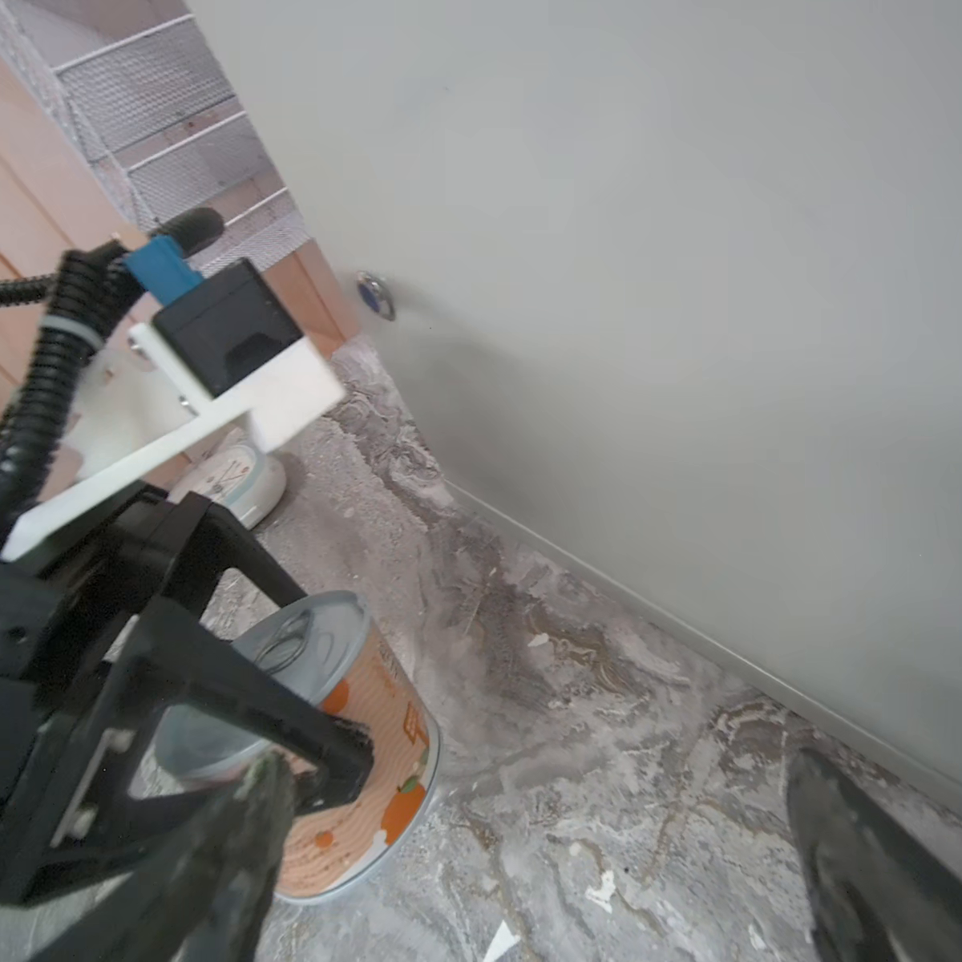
how far do the fingers have to go forward to get to the can Answer: The forward distance from the fingertips along the approach axis to the can is 3 inches.
How far past the fingertips, in the pointing direction, is the marble at (598, 833)? Answer: Moving straight along its axis, the tool tip reaches the level of the marble at (598, 833) after 3 inches.
What's the lateral misalignment of the can relative to the jaws? Answer: Centering the tool tip on the can calls for a sideways translation of 3 inches to the left.
